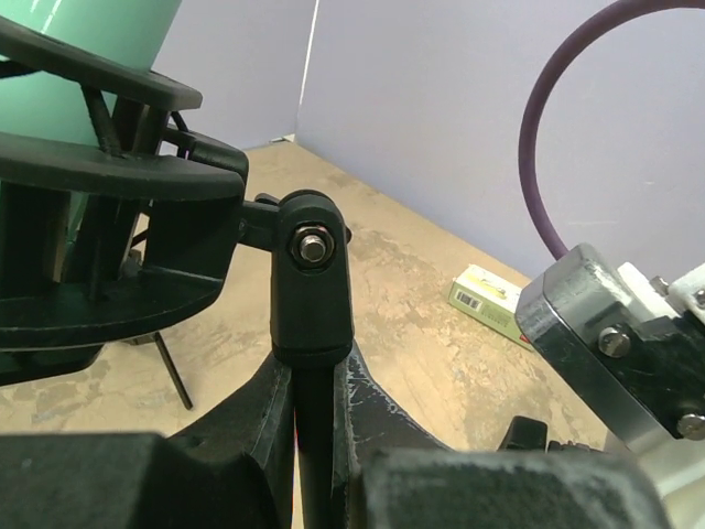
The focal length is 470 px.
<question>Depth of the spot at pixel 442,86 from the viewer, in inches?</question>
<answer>about 26.8 inches</answer>
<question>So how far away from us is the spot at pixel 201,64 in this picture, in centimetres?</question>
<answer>about 68.5 centimetres</answer>
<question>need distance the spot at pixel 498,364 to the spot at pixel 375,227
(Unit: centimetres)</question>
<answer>about 26.7 centimetres</answer>
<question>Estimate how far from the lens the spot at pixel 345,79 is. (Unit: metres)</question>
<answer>about 0.788 metres</answer>
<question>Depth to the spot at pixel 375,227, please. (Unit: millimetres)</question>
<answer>about 677 millimetres</answer>
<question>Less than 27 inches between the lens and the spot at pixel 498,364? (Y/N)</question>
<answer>Y</answer>
